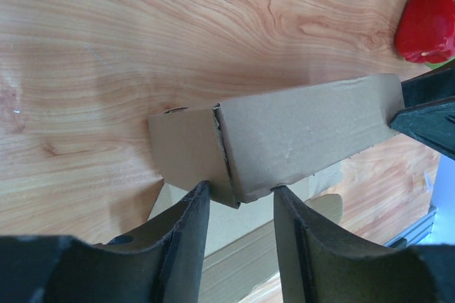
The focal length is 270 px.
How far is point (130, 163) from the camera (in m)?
0.193
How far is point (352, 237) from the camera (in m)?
0.079
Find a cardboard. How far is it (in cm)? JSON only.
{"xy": [253, 143], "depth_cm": 13.1}
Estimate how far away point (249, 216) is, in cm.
28.2
